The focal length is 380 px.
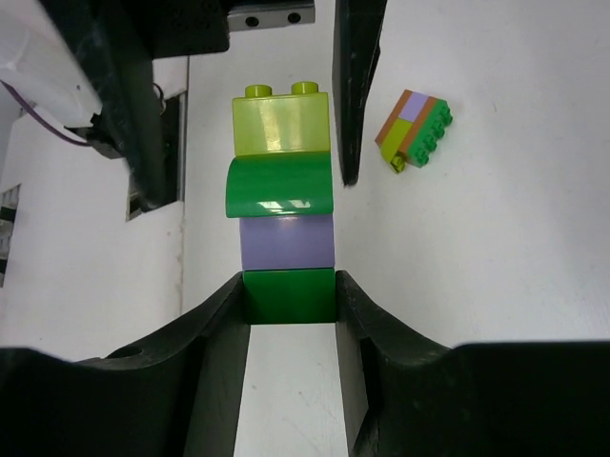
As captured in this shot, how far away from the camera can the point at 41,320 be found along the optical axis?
669 millimetres

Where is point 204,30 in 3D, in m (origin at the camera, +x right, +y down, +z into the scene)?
(-0.045, -0.088, 0.165)

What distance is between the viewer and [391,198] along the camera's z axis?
1.321ft

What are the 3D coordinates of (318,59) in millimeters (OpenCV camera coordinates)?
(16, -230, 502)

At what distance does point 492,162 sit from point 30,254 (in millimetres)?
836

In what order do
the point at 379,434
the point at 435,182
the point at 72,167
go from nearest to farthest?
1. the point at 379,434
2. the point at 435,182
3. the point at 72,167

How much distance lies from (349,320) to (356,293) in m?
0.019

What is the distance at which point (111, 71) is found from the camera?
129mm

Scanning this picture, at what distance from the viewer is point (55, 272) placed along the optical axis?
2.250 ft

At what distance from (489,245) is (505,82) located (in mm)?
167

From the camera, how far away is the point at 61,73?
0.423m

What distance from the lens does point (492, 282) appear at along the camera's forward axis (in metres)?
0.335

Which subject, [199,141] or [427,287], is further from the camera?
[199,141]

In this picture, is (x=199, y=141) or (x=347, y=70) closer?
(x=347, y=70)

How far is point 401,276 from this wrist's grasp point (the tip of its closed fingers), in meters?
0.249

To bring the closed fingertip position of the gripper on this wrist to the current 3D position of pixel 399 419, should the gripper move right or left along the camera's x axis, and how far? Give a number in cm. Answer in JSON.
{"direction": "right", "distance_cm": 1.9}

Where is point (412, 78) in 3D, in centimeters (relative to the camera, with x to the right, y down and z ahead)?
(11.9, -17.3, 42.5)

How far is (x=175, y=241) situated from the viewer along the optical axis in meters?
0.547

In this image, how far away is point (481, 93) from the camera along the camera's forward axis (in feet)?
1.251

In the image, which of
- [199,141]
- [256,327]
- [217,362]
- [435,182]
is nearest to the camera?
[217,362]

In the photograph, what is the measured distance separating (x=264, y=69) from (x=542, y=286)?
0.451 m

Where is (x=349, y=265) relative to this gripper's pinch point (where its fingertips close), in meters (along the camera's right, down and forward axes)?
(0.050, 0.017, 0.254)

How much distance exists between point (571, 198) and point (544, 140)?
0.197 ft

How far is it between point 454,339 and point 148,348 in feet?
1.045

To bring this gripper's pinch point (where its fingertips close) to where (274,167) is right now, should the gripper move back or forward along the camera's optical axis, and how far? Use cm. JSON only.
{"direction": "back", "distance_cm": 3.3}

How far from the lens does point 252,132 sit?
4.90 inches

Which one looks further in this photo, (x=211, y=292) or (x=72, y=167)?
(x=72, y=167)
